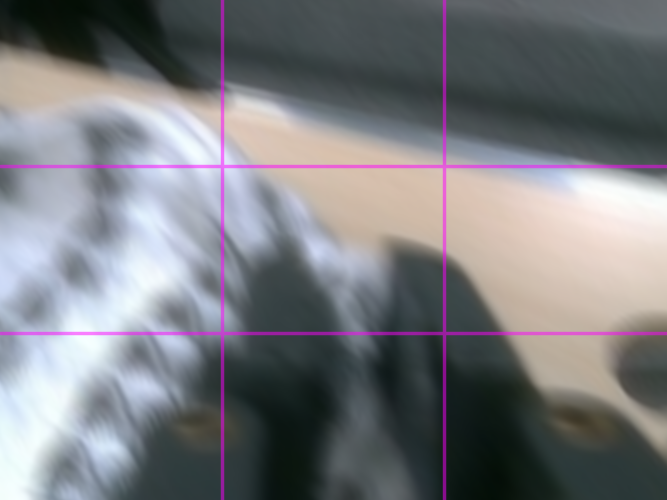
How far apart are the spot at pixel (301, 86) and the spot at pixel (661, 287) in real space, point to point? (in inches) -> 48.2 inches
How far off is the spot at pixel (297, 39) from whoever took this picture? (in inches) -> 63.3 inches
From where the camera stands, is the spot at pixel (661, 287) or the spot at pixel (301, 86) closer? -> the spot at pixel (661, 287)
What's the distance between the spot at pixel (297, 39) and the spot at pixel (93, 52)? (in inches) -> 17.3 inches
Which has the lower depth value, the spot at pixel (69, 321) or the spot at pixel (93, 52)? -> the spot at pixel (69, 321)
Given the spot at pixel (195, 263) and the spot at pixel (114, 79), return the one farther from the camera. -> the spot at pixel (114, 79)
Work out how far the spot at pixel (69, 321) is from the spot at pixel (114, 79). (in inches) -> 17.1 inches
